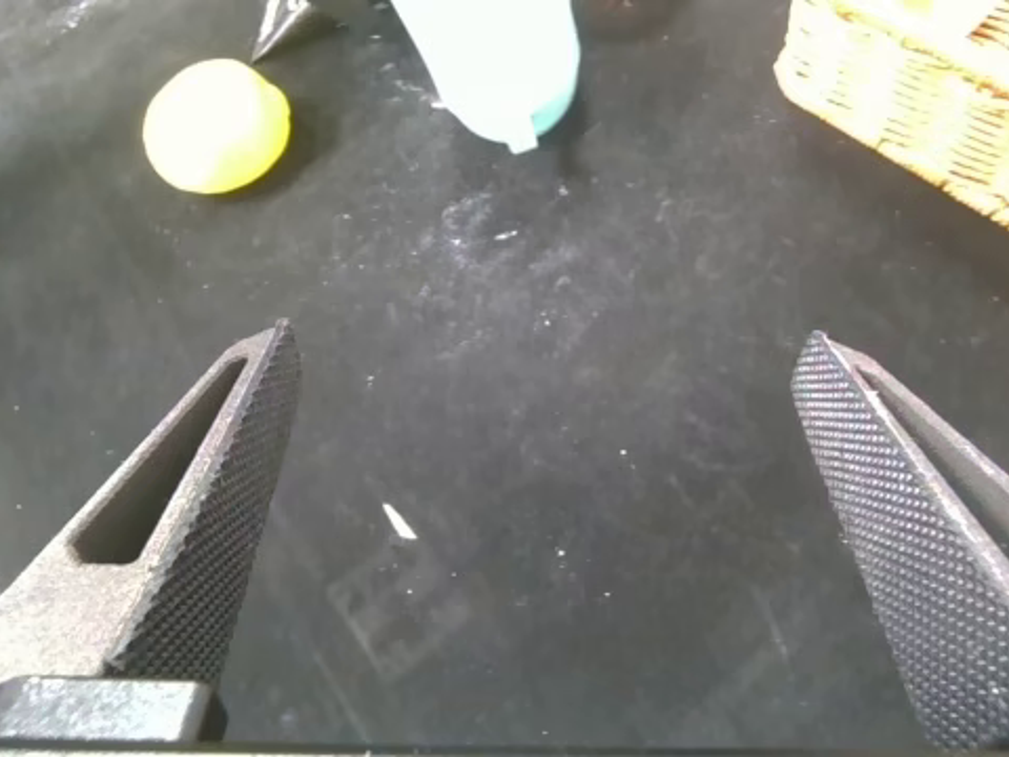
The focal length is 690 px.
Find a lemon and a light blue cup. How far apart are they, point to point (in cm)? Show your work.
Lemon: at (217, 114), depth ≈ 37.3 cm
Light blue cup: at (497, 45), depth ≈ 30.3 cm
Gap in the image plane ≈ 15.4 cm
Depth gap = 37.3 - 30.3 = 7.0 cm
Straight-line distance = √(gap in the image plane² + depth gap²) = √(15.4² + 7.0²) = 16.9 cm
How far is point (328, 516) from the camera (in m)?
0.318
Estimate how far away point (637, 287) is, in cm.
31.5
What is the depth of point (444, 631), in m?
0.285
